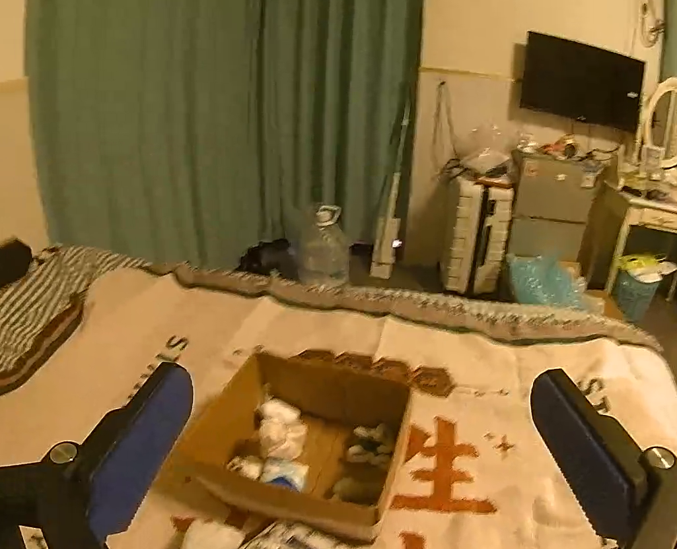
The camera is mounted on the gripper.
Work out how far the open brown cardboard box @ x=292, y=444 is from the camera's viewpoint. [cm]
49 centimeters

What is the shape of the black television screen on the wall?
The television screen is rectangular.

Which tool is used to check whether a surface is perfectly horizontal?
A spirit level

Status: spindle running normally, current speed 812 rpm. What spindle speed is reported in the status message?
The reported spindle speed is 812 rpm.

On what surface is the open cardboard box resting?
A bed with a patterned blanket

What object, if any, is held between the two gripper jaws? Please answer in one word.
Nothing

